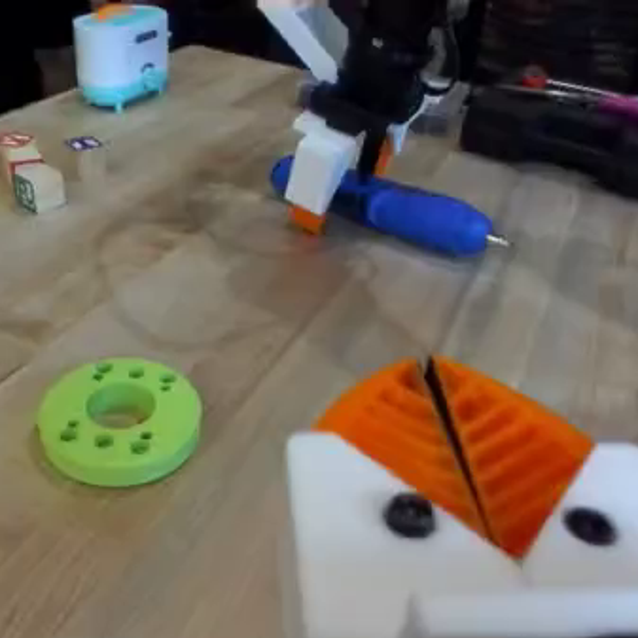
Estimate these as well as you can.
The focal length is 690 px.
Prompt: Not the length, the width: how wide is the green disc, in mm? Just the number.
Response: 85

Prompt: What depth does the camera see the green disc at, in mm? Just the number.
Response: 398

